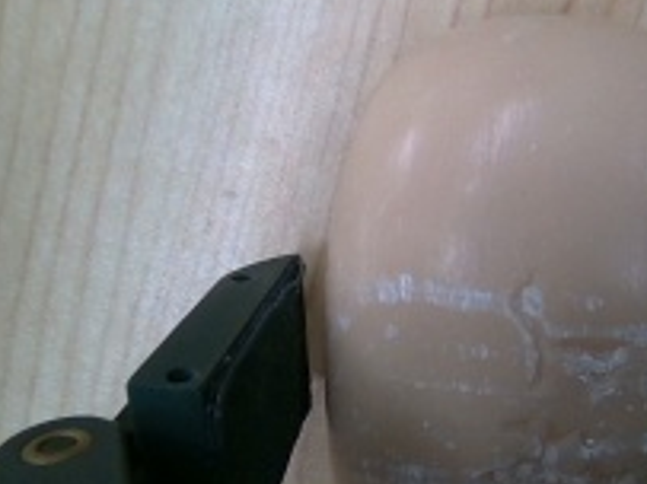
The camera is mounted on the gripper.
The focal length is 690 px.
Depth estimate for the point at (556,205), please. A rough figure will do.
7 cm.

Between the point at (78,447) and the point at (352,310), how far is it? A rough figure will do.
3 cm.

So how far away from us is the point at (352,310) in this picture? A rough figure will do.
8 cm.

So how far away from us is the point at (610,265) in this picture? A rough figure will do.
7 cm.

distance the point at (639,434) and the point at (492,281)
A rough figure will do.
2 cm.

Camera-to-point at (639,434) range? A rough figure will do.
7 cm.

